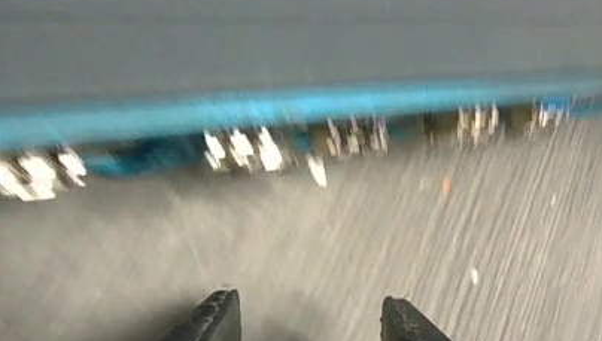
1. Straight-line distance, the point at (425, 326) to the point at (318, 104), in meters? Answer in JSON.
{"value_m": 0.048}
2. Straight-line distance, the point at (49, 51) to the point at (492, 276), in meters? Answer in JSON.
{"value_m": 0.149}
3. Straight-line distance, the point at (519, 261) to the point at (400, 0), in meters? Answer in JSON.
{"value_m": 0.104}
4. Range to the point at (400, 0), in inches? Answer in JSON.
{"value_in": 5.8}
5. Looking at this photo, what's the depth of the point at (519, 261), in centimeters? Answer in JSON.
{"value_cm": 20.9}
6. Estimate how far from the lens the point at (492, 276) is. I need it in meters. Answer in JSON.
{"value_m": 0.201}
